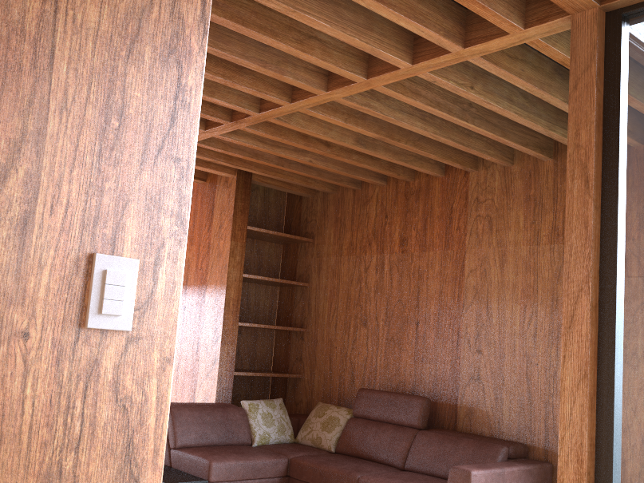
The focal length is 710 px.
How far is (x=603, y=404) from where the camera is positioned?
233cm

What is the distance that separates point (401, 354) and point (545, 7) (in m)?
2.97

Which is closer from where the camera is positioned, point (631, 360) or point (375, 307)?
point (631, 360)

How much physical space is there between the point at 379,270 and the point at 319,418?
1.19 m

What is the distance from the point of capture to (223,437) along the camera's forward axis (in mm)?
4790

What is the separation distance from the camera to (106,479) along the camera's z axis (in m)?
1.18

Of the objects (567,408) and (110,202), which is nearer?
(110,202)

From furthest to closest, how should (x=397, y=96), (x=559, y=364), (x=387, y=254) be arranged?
(x=387, y=254) > (x=559, y=364) > (x=397, y=96)

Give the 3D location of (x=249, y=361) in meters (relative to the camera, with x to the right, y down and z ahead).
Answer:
(-0.62, 1.02, 6.00)

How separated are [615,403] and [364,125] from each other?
2.29 meters

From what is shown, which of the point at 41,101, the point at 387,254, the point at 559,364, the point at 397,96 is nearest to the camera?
the point at 41,101

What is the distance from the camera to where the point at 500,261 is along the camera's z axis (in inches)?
181

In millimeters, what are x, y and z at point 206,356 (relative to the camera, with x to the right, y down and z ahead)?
(-895, 888, 5446)

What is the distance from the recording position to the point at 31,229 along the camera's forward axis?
112cm

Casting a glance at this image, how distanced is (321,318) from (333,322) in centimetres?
15

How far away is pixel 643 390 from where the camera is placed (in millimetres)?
2272

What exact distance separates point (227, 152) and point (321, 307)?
1.64 metres

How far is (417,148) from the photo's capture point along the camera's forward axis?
4435 millimetres

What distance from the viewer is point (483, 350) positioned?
4.59 m

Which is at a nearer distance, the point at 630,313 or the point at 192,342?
the point at 630,313

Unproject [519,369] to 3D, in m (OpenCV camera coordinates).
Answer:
(1.22, 0.79, 4.38)

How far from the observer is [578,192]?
2452 mm

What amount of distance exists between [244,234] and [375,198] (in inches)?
41.8
